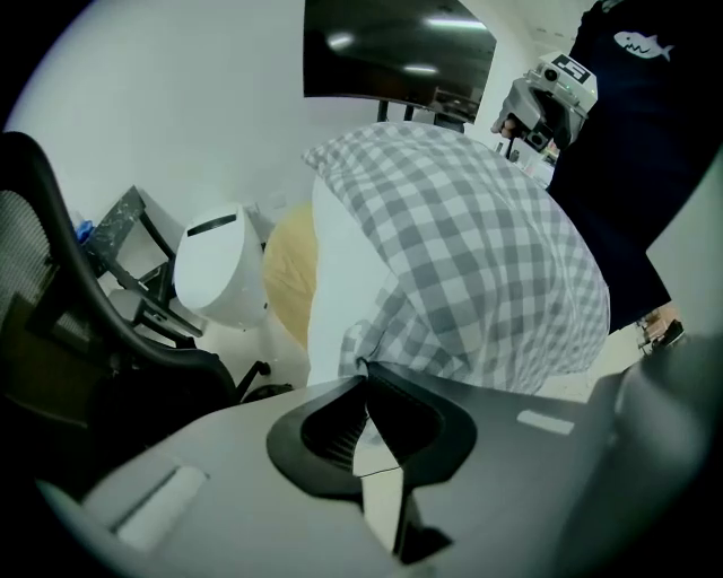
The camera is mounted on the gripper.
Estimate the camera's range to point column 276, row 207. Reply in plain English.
Point column 276, row 207 sits 1032 millimeters from the camera.

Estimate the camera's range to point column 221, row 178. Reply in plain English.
Point column 221, row 178 sits 700 millimeters from the camera.

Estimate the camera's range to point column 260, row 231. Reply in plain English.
Point column 260, row 231 sits 1091 millimeters from the camera.

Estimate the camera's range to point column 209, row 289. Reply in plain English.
Point column 209, row 289 sits 538 millimeters from the camera.

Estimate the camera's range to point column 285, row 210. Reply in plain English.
Point column 285, row 210 sits 1087 millimeters from the camera.

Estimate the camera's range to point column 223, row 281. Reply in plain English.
Point column 223, row 281 sits 562 millimeters from the camera.

